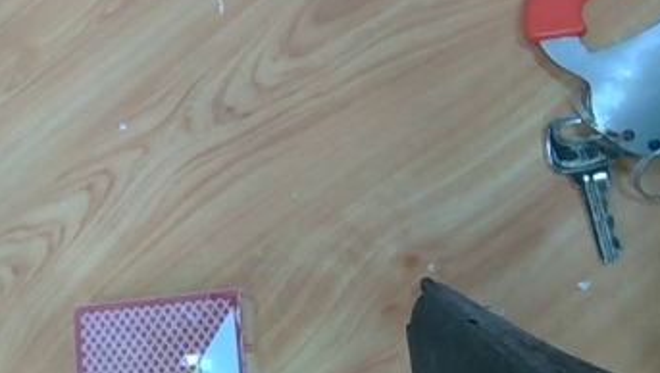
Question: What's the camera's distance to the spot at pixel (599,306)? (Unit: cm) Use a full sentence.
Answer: In this image, the depth of the spot at pixel (599,306) is roughly 30.2 cm.

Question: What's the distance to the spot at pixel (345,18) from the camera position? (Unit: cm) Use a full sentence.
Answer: From where the picture was taken, the spot at pixel (345,18) is about 33.6 cm away.

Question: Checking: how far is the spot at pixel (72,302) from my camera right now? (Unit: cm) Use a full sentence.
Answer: From the lens, the spot at pixel (72,302) is about 32.5 cm away.

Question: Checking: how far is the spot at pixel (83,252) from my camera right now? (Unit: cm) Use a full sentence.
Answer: From where the picture was taken, the spot at pixel (83,252) is about 32.8 cm away.

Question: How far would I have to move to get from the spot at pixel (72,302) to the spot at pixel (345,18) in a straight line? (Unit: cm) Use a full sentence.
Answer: A string stretched from the spot at pixel (72,302) to the spot at pixel (345,18) would measure 15.8 cm.

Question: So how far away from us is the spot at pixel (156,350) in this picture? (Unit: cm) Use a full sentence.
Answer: The spot at pixel (156,350) appears at a camera distance of 29.5 cm.

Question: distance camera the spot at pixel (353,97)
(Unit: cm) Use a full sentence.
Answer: The camera is separated from the spot at pixel (353,97) by 32.9 cm.

